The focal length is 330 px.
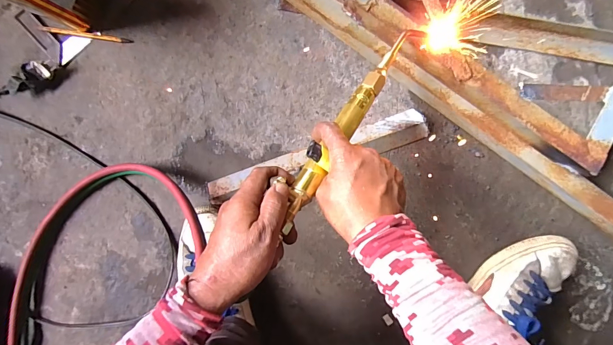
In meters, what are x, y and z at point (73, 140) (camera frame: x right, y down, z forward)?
(-0.390, -0.054, 0.544)

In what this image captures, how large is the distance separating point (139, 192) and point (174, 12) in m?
0.306

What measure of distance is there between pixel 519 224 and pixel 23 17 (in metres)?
0.894

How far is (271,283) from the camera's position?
0.569 metres

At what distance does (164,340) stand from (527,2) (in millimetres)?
717

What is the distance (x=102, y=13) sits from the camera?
51.0 centimetres

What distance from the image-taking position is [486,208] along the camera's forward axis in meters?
0.586

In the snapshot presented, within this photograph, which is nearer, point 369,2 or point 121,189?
point 369,2

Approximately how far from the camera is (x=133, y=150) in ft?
1.798

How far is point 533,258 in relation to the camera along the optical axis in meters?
0.494

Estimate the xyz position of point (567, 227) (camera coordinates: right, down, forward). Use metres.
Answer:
(0.445, 0.093, 0.591)

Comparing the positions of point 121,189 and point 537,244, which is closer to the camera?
point 537,244

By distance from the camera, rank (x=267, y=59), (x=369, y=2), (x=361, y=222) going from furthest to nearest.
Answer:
(x=267, y=59)
(x=369, y=2)
(x=361, y=222)

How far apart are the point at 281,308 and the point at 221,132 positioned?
31.5 centimetres

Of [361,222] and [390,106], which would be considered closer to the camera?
[361,222]

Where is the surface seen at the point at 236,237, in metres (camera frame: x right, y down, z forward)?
(-0.062, 0.057, 0.294)

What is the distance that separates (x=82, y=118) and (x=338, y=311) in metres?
0.537

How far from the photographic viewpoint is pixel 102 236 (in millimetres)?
557

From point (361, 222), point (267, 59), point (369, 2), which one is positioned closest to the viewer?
point (361, 222)

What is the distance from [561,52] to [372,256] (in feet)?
1.801

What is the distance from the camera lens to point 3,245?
555 mm

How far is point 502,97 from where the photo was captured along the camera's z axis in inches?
19.64

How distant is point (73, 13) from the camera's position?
1.542ft
